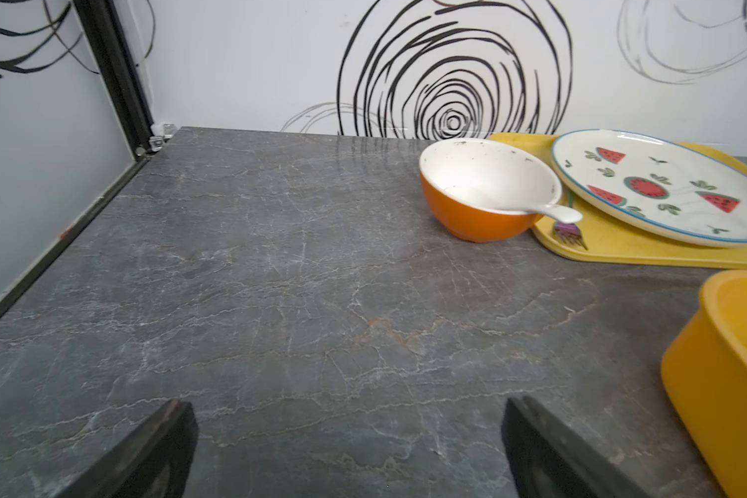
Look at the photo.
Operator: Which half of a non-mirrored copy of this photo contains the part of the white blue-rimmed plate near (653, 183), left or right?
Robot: right
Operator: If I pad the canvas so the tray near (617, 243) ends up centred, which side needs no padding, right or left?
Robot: left
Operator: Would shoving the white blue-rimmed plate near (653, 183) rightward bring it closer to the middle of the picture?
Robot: no
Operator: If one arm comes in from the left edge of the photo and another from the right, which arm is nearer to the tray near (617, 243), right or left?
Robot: right
